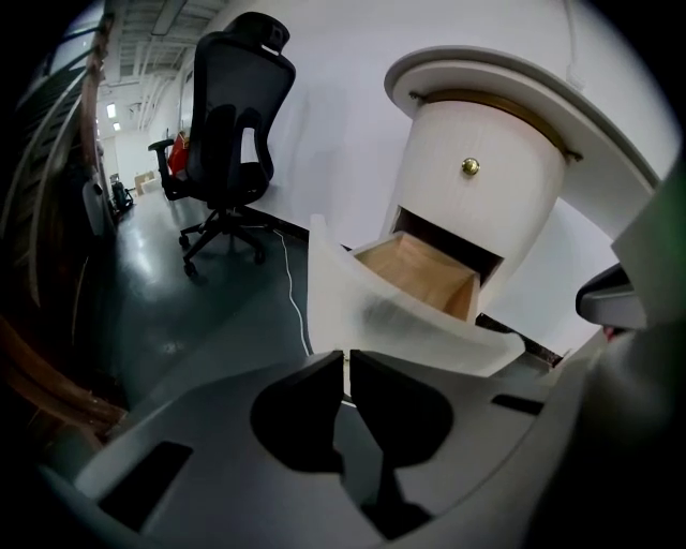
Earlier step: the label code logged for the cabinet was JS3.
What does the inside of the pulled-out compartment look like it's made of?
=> Light brown wood
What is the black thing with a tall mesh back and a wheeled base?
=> It is an office chair with a headrest and armrests.
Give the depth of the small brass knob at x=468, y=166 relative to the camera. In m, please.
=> Approx. 0.177m
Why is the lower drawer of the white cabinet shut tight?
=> The lower drawer isn't shut; it is pulled open.
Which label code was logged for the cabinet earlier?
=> JS3
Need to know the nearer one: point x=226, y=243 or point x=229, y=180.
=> Point x=229, y=180
